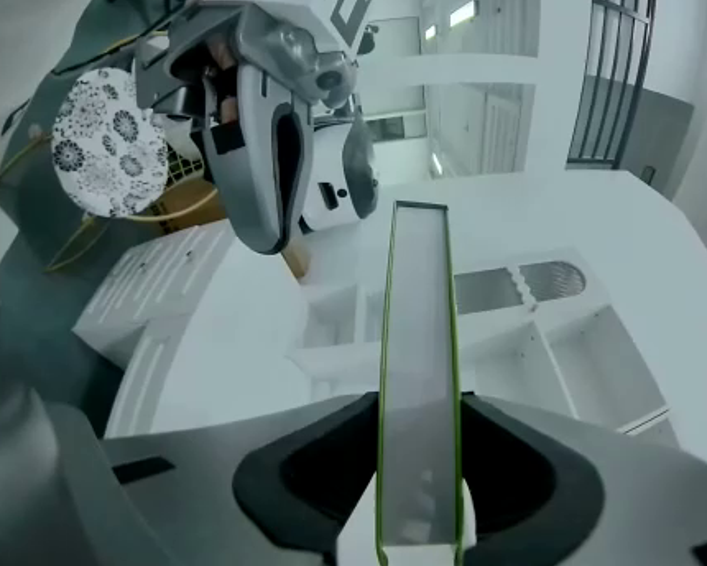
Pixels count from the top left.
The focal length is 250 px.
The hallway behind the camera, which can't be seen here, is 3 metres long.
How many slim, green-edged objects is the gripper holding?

Just one

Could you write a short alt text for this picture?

A robot gripper holds a slim green-edged object in front of white shelving, with another robot arm nearby.

If you measured straight from pixel <240, 102> to pixel <536, 148> with a ruler, what would you get? Tell me briefly.

About 242.0cm, straight-line.

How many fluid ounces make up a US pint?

A US pint is 16 US fluid ounces.

I need the actual distance from the book @ <421, 384> to pixel <245, 221>, not the on-screen one. Answer in a sentence.

That's roughly 12.1cm.

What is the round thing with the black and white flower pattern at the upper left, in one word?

Stool

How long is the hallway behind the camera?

3 metres

